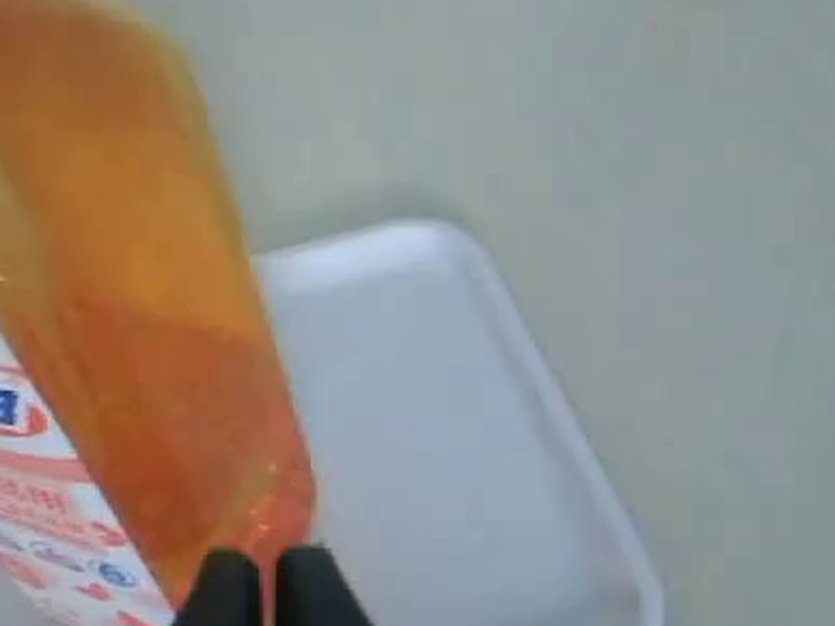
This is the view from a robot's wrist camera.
Is the bottle at pixel column 61, row 296 rightward of where the gripper currently is?
no

Quick one: depth of the bottle at pixel column 61, row 296, in inches? Answer in a sentence.
The photo places the bottle at pixel column 61, row 296 at a depth of 7.2 inches.

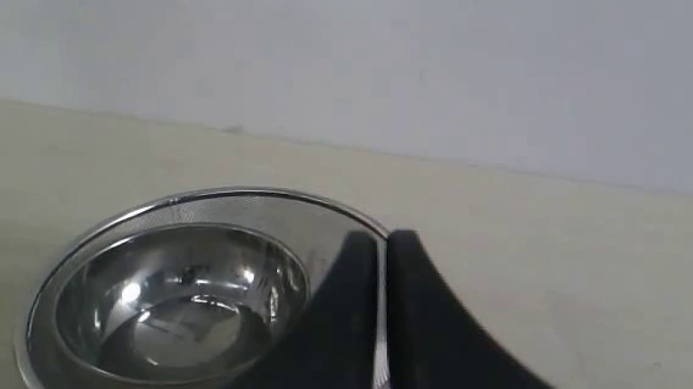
Is the steel bowls at pixel column 184, row 296 rightward of where the gripper currently is?
no

Quick one: depth of the steel bowls at pixel column 184, row 296, in inches? Answer in a sentence.
The photo places the steel bowls at pixel column 184, row 296 at a depth of 13.6 inches.

